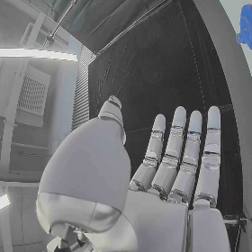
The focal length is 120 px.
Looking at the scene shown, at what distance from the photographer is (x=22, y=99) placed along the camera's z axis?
1.502m

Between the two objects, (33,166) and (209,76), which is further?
(33,166)

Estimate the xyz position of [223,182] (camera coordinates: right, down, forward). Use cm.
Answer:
(54.1, 25.4, 53.9)

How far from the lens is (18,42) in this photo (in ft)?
4.564

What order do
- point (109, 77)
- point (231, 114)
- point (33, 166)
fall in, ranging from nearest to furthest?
point (231, 114) → point (109, 77) → point (33, 166)

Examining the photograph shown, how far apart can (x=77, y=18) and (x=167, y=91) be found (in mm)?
1005

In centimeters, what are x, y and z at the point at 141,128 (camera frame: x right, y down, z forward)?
(11.3, 1.3, 88.9)

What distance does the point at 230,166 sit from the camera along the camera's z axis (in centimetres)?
52.9

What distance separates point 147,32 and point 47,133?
187.5cm

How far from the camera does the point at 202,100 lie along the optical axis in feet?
2.149

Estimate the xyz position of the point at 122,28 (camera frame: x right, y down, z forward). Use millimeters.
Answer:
(-27, -775, 1081)

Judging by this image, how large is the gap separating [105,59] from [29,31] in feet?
5.413

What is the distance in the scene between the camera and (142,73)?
915 mm

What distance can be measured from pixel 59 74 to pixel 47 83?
0.255 meters

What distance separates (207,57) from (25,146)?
7.635 feet

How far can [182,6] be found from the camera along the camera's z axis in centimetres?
73.7

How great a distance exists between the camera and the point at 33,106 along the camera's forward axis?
1646 millimetres

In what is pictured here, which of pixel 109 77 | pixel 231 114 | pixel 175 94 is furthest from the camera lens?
pixel 109 77

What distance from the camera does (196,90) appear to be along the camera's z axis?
67.6cm

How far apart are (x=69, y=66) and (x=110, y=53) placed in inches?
40.52

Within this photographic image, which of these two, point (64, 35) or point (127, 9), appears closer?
point (127, 9)

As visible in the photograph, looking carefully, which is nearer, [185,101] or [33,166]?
[185,101]

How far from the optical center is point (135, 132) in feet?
2.992
